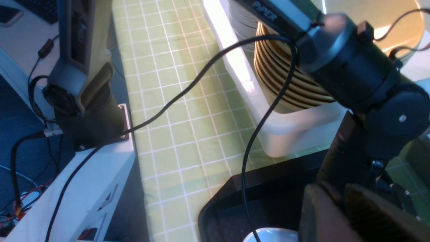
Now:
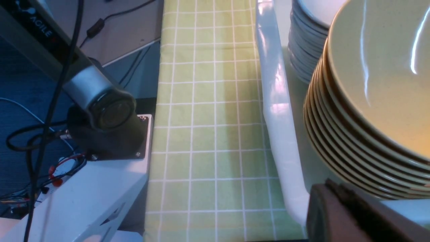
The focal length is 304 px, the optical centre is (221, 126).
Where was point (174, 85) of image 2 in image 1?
[140, 75]
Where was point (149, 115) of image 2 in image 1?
[124, 104]
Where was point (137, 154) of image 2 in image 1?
[122, 136]
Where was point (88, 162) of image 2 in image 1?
[76, 153]
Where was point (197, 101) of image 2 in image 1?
[164, 85]
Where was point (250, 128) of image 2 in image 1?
[214, 97]
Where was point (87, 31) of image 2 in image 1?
[39, 52]
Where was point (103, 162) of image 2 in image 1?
[91, 150]
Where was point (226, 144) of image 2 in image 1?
[198, 113]
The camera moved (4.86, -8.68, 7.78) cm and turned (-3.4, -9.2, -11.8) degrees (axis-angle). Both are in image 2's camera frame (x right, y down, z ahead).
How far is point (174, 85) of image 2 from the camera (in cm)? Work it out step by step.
Match in image 1: (140, 75)
Lens distortion: small
With the camera's turn undone = (140, 75) rotated by (3.4, 9.2, 11.8) degrees = (203, 48)
Parallax in y = 48 - 85 = -37 px
Pixels from centre = 48 - 126 = -78 px
Depth = (focal length × move down - pixels from centre × move ahead) / parallax = (304 × (-8.68) - (-78) × 7.78) / (-37) = (-2638.72 - (-606.84)) / (-37) = -2031.88 / (-37) = 54.9 cm
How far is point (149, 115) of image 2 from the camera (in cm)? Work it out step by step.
Match in image 1: (124, 104)
Lens distortion: small
With the camera's turn undone = (124, 104) rotated by (3.4, 9.2, 11.8) degrees = (183, 73)
Parallax in y = 73 - 115 = -42 px
Pixels from centre = 73 - 126 = -53 px
Depth = (focal length × move down - pixels from centre × move ahead) / parallax = (304 × (-8.68) - (-53) × 7.78) / (-42) = (-2638.72 - (-412.34)) / (-42) = -2226.38 / (-42) = 53.0 cm
